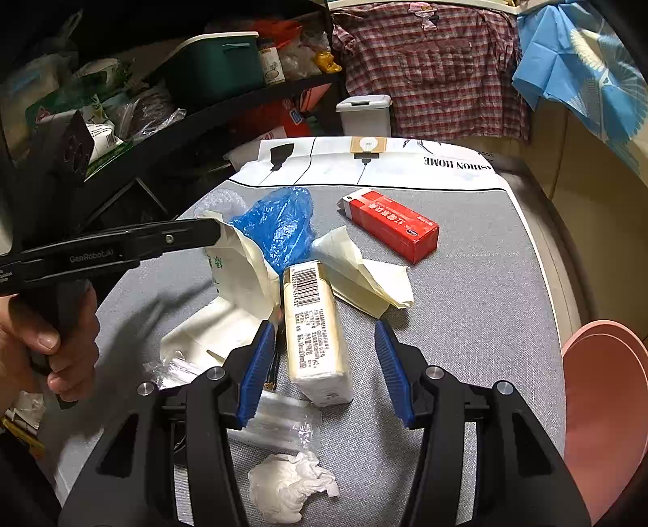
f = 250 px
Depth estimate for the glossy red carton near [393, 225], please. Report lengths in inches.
8 inches
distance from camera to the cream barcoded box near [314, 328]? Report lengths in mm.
119 millimeters
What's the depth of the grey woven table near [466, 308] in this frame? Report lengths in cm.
16 centimeters
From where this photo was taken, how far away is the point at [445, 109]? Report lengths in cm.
80 centimeters
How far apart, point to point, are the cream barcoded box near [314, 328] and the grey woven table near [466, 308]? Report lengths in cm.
12 centimeters
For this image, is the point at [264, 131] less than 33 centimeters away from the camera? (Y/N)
N
